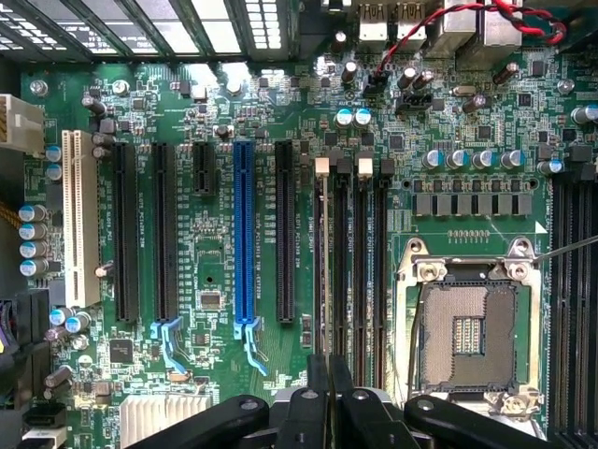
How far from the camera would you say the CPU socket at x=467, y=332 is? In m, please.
~0.191 metres.

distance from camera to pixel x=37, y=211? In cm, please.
~18.4 centimetres.

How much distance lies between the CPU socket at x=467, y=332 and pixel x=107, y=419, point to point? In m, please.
~0.196 metres.

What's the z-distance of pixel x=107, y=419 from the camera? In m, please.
~0.193 metres.

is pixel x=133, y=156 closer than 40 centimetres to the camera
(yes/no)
Yes.

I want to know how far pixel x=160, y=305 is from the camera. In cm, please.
~18.5 centimetres.

